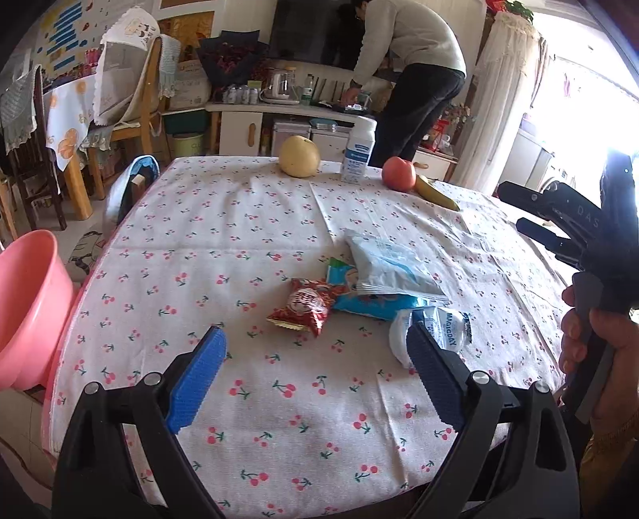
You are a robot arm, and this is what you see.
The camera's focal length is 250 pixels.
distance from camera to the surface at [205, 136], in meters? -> 1.269 m
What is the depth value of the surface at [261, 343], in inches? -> 7.7 in
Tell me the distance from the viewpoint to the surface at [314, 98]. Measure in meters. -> 1.416 m
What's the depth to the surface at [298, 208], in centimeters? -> 36.1 cm
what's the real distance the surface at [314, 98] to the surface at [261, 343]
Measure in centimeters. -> 169.8 cm
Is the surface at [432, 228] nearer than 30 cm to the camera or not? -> no
